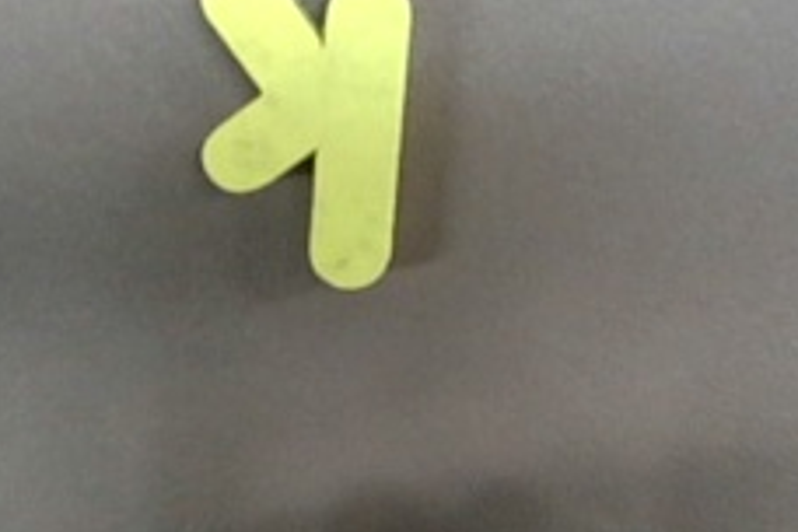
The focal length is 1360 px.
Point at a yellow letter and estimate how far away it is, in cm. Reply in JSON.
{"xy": [330, 89], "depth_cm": 14.2}
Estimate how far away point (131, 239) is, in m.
0.153
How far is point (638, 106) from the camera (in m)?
0.150
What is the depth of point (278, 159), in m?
0.143
